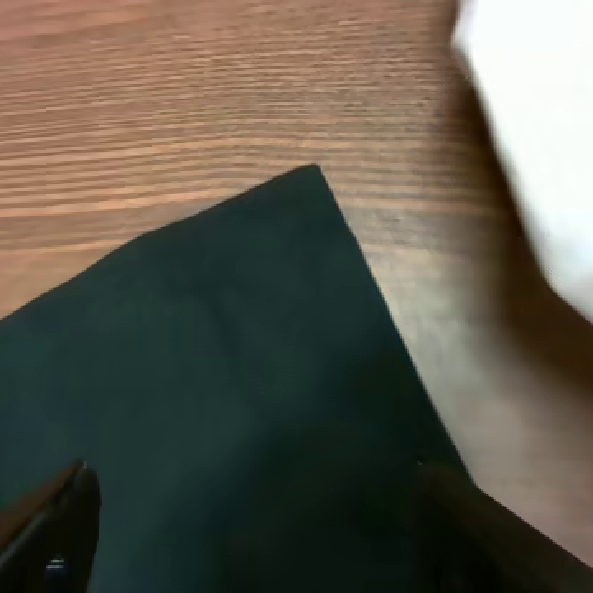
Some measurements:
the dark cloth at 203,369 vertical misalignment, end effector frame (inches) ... 0.9 down
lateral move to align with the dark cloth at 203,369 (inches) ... 0.6 left
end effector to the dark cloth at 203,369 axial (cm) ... 7.7
